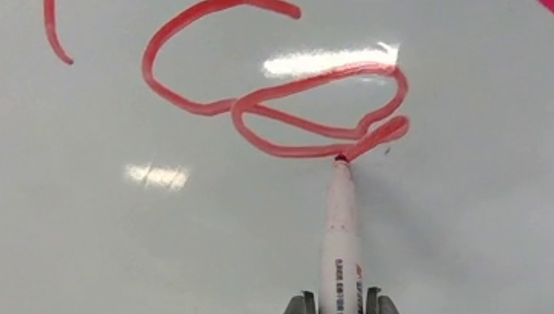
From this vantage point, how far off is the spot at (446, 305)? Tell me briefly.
About 19.1 cm.
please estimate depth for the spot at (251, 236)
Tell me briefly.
About 20.2 cm.
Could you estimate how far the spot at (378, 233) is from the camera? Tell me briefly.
19.0 cm or so.
